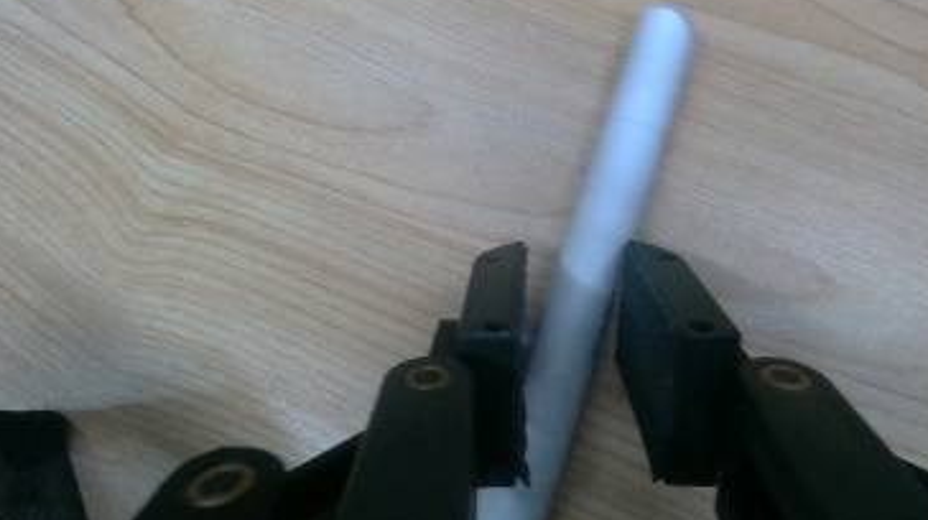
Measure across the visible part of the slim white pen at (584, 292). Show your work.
True size: about 1.0 cm
Edge pixels: (551, 282), (609, 301)
Apparent size = sqrt((609 - 551)^2 + (301 - 282)^2) = 61 px
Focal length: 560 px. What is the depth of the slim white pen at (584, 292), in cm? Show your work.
Distance = focal length * true size / apparent size = 560 * 1.0 / 61 = 9.2 cm
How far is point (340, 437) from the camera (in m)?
0.111
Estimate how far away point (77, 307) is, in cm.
12.0
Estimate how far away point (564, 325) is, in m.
0.091
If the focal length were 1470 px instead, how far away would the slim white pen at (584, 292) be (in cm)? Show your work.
Distance = focal length * true size / apparent size = 1470 * 1.0 / 61 = 24.1 cm
